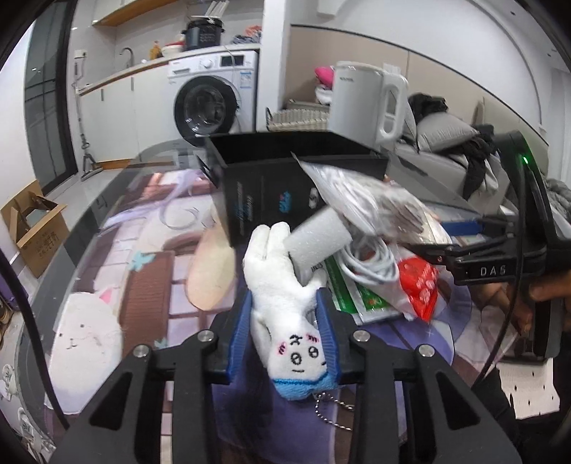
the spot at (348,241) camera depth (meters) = 0.13
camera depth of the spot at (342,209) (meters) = 0.13
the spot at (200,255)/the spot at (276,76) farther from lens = spot at (276,76)
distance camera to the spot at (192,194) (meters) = 0.27
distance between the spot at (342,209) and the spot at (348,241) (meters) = 0.02
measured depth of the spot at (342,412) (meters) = 0.09
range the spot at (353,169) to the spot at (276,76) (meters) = 1.29
